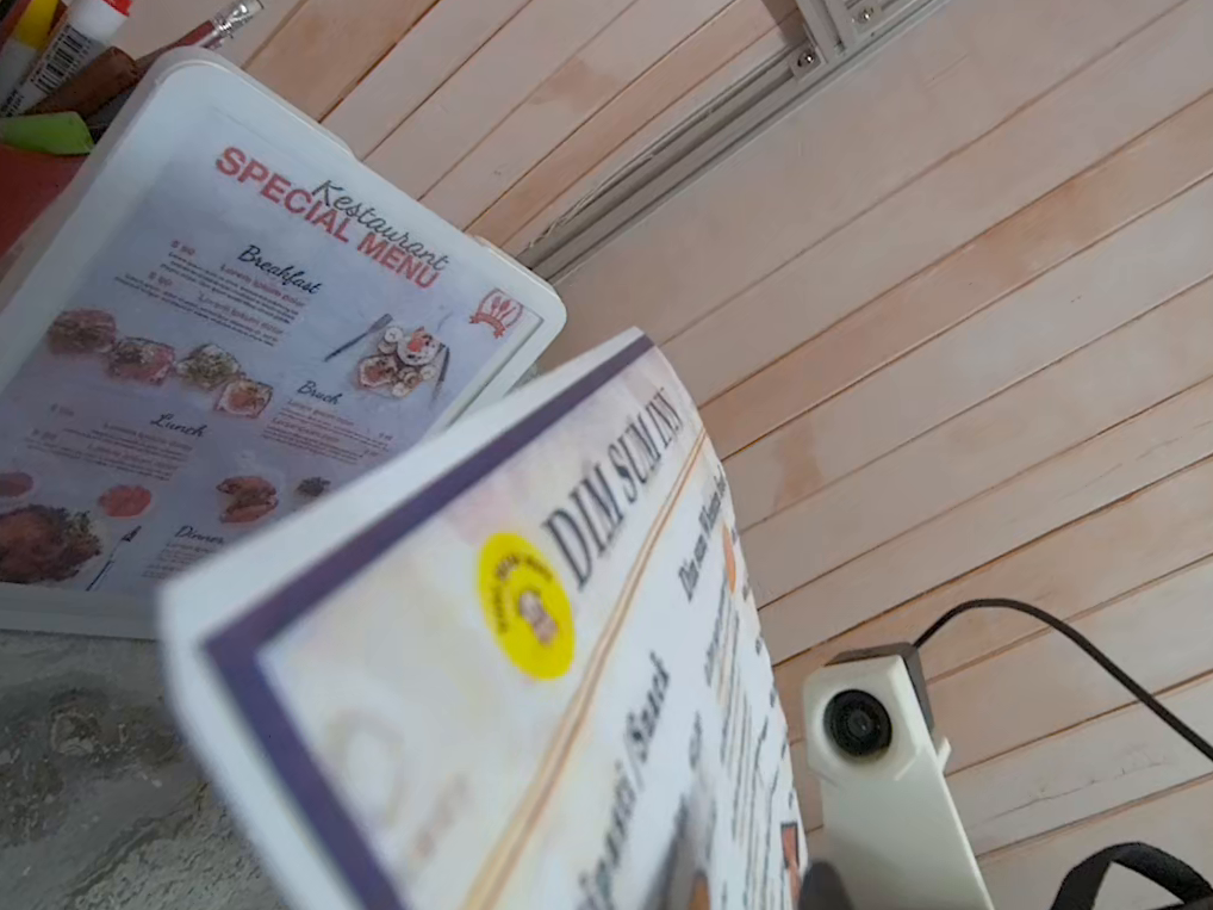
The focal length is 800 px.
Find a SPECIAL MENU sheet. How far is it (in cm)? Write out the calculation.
Pixel: (265, 341)
Endpoints: (97, 591), (381, 198)
Span in the image = sqrt((381 - 97)^2 + (591 - 198)^2) = 485 px
Actual span ≈ 18.2 cm
Distance = focal length * actual span / span in the image = 800 * 18.2 / 485 = 30.0 cm
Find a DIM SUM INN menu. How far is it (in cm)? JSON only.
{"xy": [472, 679], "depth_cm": 7.0}
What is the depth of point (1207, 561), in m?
0.62
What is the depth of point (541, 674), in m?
0.08
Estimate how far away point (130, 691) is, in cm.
32.8
